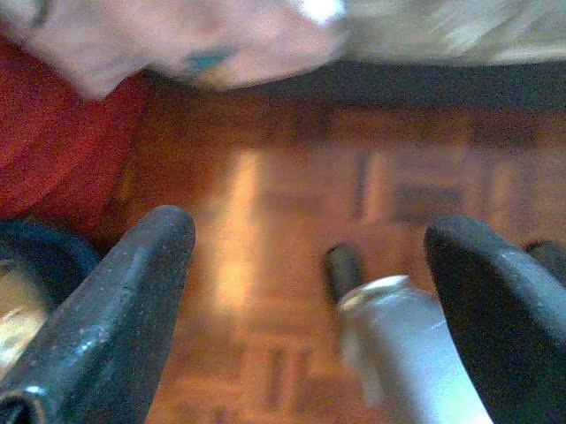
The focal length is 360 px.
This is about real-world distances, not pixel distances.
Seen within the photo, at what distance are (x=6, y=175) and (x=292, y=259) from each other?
0.450 meters

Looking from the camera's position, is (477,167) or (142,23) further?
(477,167)

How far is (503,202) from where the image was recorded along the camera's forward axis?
0.643 m

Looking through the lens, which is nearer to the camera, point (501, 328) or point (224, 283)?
point (501, 328)

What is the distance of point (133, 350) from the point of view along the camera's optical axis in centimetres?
6.2

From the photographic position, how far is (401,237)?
0.656 m

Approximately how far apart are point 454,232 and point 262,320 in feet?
2.043

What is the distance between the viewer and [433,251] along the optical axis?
3.77 inches

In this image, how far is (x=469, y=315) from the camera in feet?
0.260

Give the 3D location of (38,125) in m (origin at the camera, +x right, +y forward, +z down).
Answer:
(-0.327, 0.472, -0.113)

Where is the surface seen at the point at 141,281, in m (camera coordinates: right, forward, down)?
(-0.026, 0.065, 0.013)

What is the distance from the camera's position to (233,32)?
327 mm

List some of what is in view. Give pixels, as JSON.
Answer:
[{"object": "wooden floor", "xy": [292, 177]}]

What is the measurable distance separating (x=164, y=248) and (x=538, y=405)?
0.076 meters

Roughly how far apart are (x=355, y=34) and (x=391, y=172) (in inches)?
12.70

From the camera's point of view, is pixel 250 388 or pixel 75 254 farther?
pixel 250 388

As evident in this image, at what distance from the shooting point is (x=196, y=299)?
68.7 cm

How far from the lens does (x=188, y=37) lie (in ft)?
1.153
